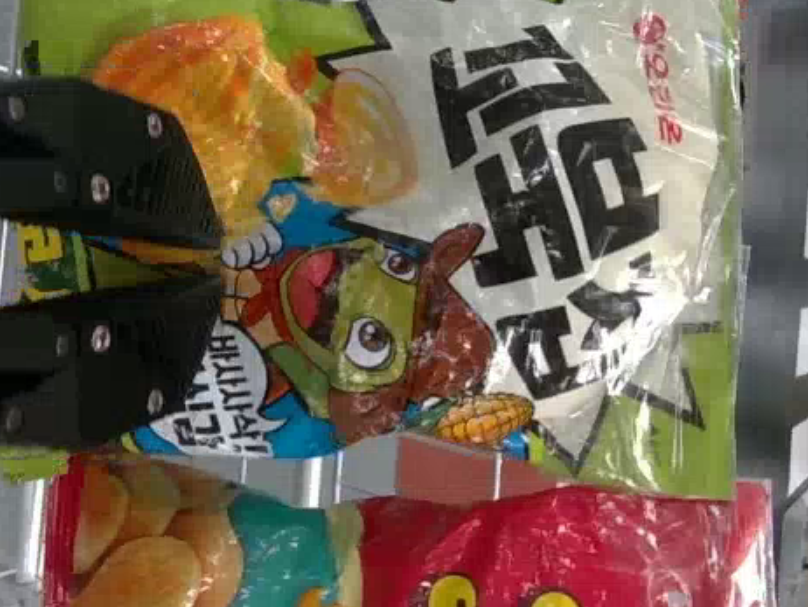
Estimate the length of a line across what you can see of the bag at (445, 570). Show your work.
Physical span ≈ 22.1 cm
Edge pixels: (46, 570), (772, 570)
Span in the image = 772 - 46 = 726 px
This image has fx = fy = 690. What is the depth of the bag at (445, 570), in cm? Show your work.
Depth = focal length × physical span / span in the image = 690 × 22.1 / 726 = 21.0 cm
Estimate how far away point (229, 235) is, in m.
0.184
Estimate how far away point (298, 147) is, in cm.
18.9
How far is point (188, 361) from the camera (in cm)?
15.7
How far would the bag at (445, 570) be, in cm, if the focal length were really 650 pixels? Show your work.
Depth = focal length × physical span / span in the image = 650 × 22.1 / 726 = 19.8 cm
